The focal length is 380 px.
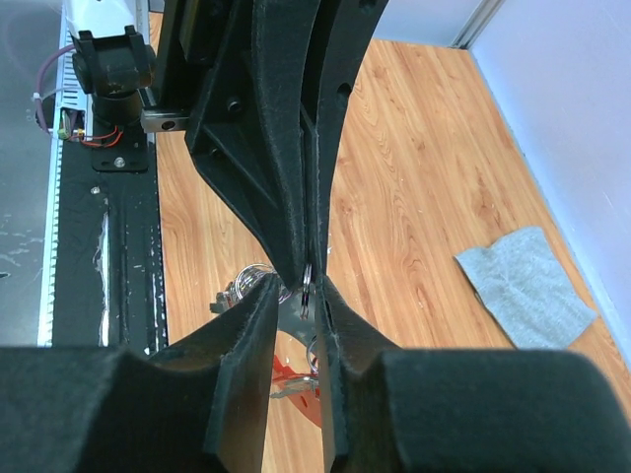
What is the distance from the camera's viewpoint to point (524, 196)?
74.0cm

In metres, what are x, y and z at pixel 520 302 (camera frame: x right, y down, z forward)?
(0.326, 0.107, 0.599)

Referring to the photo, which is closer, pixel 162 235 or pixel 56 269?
pixel 56 269

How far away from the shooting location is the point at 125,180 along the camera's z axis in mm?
517

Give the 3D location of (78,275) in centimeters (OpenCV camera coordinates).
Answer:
(-27.6, 4.9, 44.8)

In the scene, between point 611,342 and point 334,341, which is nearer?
point 334,341

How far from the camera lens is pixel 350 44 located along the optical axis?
0.134 meters

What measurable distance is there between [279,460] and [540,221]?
0.623 metres

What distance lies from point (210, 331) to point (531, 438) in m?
0.072

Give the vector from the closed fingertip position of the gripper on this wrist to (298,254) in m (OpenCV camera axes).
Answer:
(0.001, -0.011, 0.006)

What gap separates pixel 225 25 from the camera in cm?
12.6

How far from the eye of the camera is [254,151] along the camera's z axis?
160mm

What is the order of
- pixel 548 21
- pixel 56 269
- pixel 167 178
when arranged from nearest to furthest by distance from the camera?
pixel 56 269
pixel 167 178
pixel 548 21

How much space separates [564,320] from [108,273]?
26.41 inches

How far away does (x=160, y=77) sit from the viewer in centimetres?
15.3

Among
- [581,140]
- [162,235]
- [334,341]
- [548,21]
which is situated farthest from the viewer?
[548,21]

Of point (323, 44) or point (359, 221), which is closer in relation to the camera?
point (323, 44)

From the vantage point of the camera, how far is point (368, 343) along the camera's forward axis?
0.269 feet

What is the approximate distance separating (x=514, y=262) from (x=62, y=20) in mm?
821

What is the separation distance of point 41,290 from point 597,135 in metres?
0.884

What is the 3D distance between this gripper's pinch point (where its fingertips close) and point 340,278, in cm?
40.4

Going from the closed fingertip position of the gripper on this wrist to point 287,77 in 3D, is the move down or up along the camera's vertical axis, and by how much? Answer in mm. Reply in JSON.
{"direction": "up", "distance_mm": 71}

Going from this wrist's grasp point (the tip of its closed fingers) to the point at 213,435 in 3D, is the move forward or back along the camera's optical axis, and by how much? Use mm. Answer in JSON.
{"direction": "back", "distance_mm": 87}

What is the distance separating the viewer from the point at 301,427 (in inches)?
17.65

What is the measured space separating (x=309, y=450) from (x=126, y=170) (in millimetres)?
427

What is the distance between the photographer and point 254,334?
9.5cm

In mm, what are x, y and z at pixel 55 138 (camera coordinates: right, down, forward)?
(-348, -130, 515)
